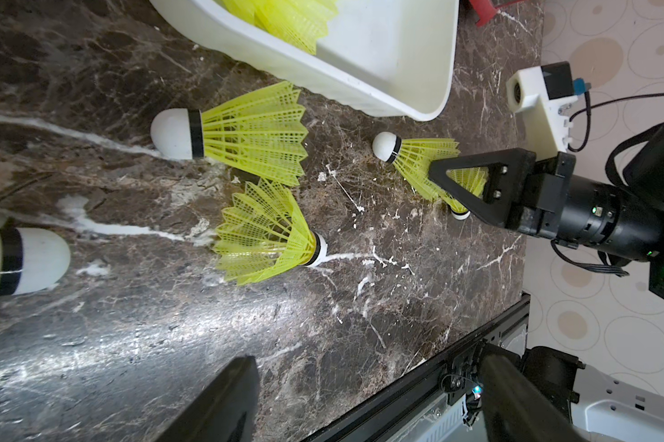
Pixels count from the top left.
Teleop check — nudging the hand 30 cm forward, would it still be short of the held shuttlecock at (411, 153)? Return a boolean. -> False
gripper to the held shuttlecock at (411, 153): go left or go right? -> Right
